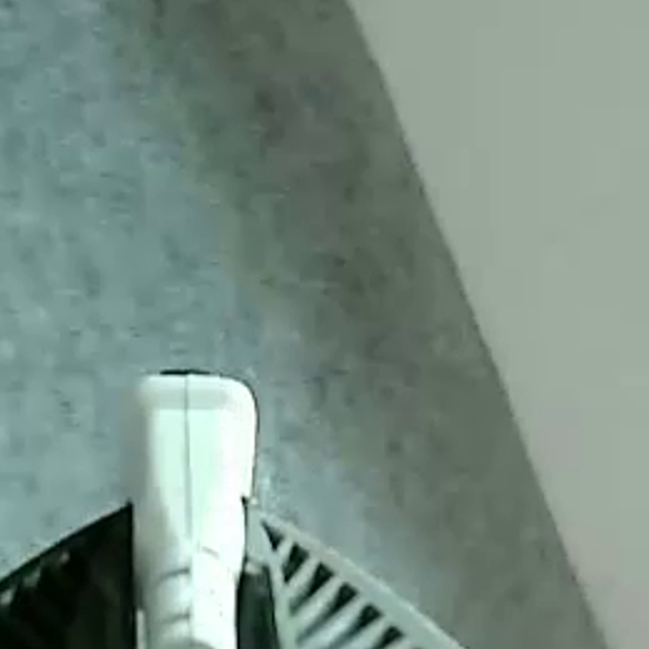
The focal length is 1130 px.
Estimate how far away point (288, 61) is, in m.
0.329
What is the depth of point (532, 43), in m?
0.329
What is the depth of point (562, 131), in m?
0.345
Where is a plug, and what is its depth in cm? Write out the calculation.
Position in the image: (178, 600)
Edges: (133, 544), (243, 544)
Apparent size = 243 - 133 = 110 px
Physical size: about 1.2 cm
Depth = focal length * physical size / apparent size = 1130 * 1.2 / 110 = 12.3 cm
